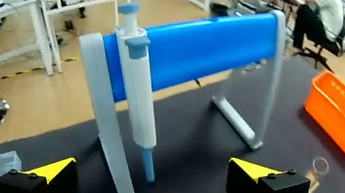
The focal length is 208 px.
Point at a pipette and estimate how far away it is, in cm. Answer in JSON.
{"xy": [138, 90], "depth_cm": 18.5}
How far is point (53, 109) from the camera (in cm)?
147.6
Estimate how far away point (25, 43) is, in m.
2.278
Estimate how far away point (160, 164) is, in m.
0.375
